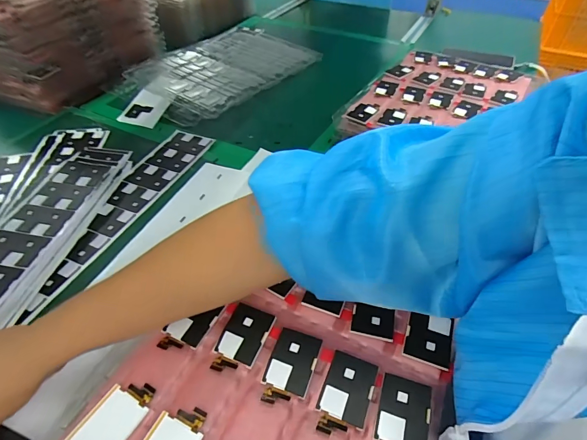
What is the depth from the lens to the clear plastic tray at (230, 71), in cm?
79.3
